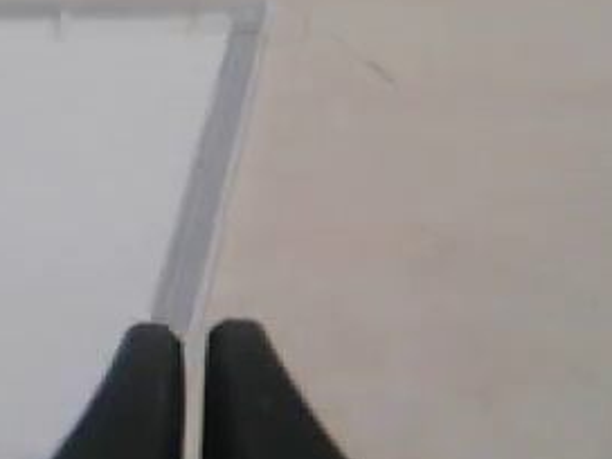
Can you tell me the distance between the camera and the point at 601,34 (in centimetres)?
49.8

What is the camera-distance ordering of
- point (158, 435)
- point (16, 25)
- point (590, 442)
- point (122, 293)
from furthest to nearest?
point (16, 25) > point (122, 293) > point (590, 442) > point (158, 435)

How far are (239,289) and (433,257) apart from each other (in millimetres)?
70

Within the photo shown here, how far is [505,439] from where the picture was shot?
34.6 cm

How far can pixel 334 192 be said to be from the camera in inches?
17.06

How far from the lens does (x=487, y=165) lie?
438mm

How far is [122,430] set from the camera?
9.3 centimetres

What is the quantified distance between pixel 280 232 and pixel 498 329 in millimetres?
89

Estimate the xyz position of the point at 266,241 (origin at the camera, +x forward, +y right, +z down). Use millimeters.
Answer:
(416, -15, 5)

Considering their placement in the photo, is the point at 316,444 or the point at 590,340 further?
the point at 590,340

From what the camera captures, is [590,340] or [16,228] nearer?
[590,340]

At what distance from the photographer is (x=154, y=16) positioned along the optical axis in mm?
541

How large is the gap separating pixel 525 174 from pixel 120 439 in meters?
0.358

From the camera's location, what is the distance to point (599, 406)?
0.353 metres

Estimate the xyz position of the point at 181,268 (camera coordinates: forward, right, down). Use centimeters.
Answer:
(40.5, -4.5, 1.4)

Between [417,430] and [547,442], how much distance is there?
37 mm

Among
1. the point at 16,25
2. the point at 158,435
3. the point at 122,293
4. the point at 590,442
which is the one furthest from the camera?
the point at 16,25

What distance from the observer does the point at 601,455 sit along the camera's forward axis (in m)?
0.340

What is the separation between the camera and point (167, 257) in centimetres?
41.1

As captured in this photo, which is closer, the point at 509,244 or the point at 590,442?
the point at 590,442

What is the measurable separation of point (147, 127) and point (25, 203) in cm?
6.4

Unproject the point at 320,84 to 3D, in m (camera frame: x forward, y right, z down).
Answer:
(0.489, 0.007, -0.064)
